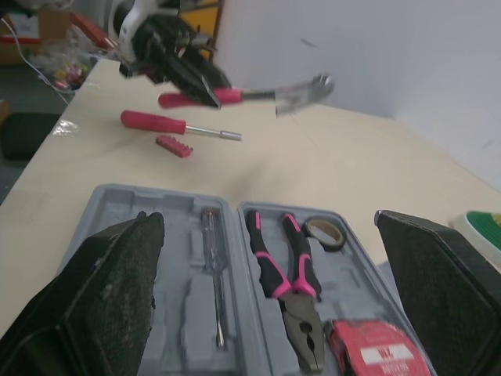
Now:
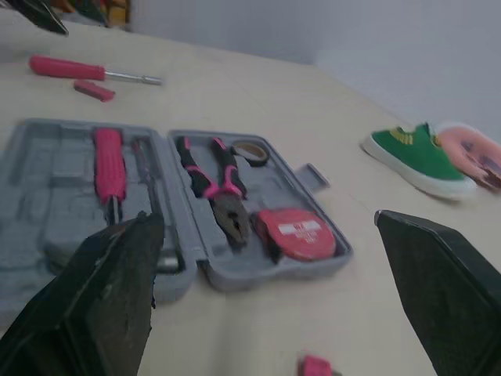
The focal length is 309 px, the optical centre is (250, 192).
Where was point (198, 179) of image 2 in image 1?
[268, 271]
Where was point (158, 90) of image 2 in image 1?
[233, 147]
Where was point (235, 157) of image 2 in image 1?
[308, 240]
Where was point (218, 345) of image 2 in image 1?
out of view
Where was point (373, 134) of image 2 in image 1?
[469, 214]
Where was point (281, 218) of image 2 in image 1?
[363, 337]
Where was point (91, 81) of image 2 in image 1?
[172, 135]
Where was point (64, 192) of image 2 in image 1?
hidden
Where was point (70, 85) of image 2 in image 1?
[153, 139]
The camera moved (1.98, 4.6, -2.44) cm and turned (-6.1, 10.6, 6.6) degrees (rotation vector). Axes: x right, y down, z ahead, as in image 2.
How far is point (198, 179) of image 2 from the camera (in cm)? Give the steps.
Match in image 1: (268, 271)
Lens distortion: small
With the camera's turn undone = (268, 271) rotated by (6.1, -10.6, -6.6) degrees = (218, 238)
Shift in y = 238 - 179 = 59 px
Pixels from centre = 238 - 192 = 46 px
Depth = (focal length * move down - pixels from centre * move ahead) / shift = (309 * 4.6 - 46 * (-2.44)) / 59 = (1421.4 - (-112.24)) / 59 = 1533.64 / 59 = 26.0 cm
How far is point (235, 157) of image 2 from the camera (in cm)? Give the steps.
Match in image 1: (308, 240)
Lens distortion: small
With the camera's turn undone = (308, 240) rotated by (6.1, -10.6, -6.6) degrees = (253, 203)
Shift in y = 203 - 157 = 46 px
Pixels from centre = 203 - 192 = 11 px
Depth = (focal length * move down - pixels from centre * move ahead) / shift = (309 * 4.6 - 11 * (-2.44)) / 46 = (1421.4 - (-26.84)) / 46 = 1448.24 / 46 = 31.5 cm
